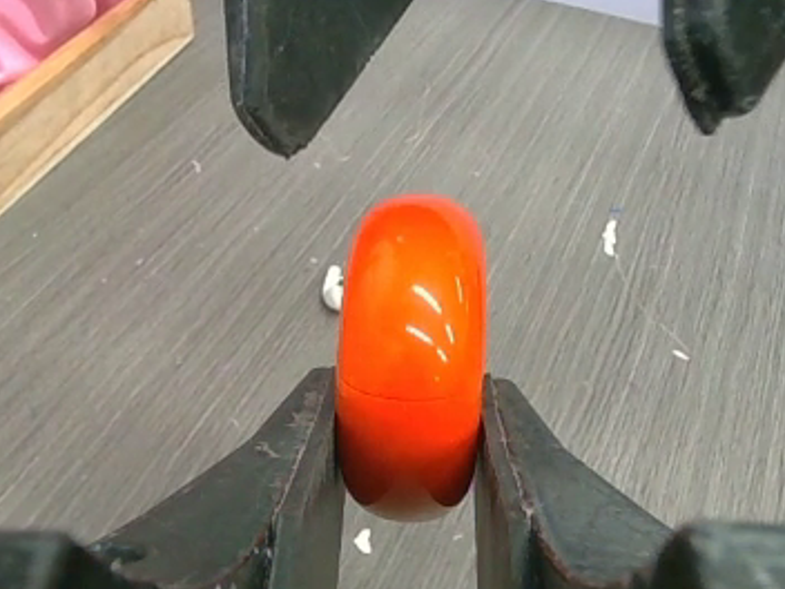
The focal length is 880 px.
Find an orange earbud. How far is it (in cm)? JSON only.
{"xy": [411, 311], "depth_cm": 11.4}
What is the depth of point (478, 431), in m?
0.119
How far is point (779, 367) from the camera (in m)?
0.427
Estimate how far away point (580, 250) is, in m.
0.484
